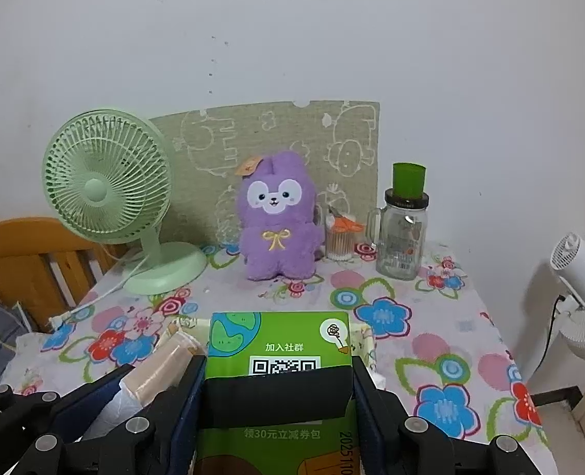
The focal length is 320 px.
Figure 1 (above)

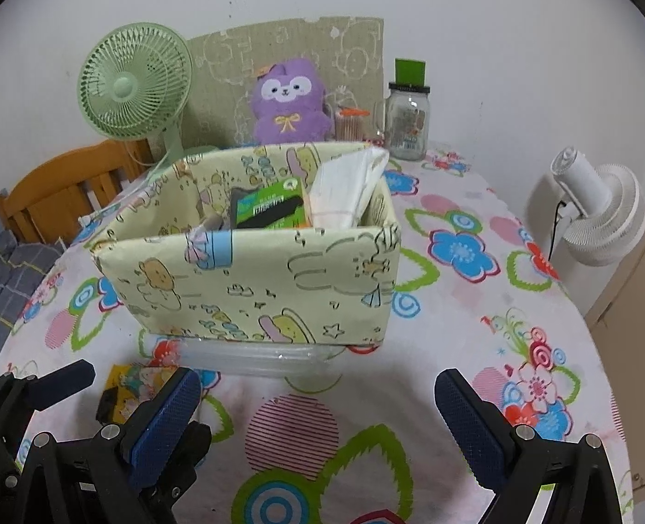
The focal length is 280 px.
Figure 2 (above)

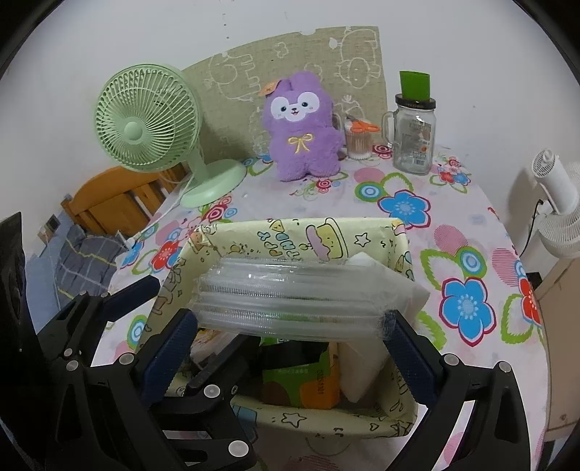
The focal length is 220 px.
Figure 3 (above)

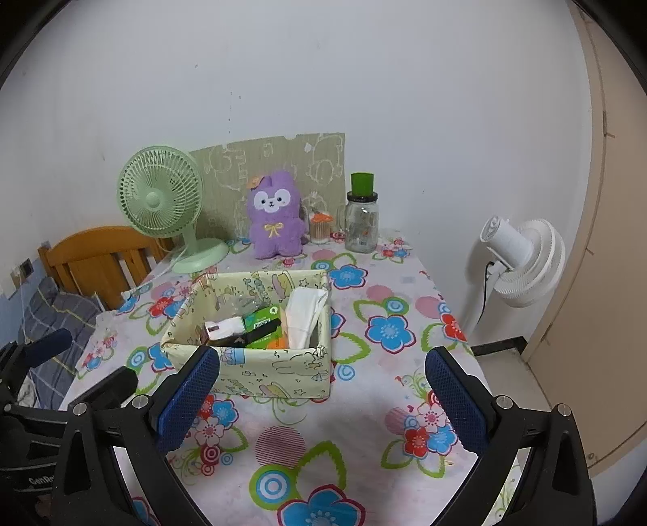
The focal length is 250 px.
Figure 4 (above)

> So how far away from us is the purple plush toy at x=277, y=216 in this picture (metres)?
0.570 metres
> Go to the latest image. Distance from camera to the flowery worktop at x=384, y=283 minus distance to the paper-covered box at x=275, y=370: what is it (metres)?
0.241 metres
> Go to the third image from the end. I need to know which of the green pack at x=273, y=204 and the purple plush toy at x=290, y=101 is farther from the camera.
the purple plush toy
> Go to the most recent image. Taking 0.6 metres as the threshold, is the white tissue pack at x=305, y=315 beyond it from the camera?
no
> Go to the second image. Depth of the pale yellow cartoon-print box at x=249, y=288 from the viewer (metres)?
0.156 metres
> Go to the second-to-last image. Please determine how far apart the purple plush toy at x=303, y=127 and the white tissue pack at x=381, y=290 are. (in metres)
0.336 metres
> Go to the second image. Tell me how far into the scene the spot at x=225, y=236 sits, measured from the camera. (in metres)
0.135 metres
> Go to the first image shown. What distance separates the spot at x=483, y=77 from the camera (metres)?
0.477 metres
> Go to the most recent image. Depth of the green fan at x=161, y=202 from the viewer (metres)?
0.425 metres
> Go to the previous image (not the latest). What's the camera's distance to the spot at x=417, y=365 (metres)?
0.066 metres
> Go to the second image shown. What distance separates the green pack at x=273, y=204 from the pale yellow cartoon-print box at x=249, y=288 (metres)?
0.064 metres
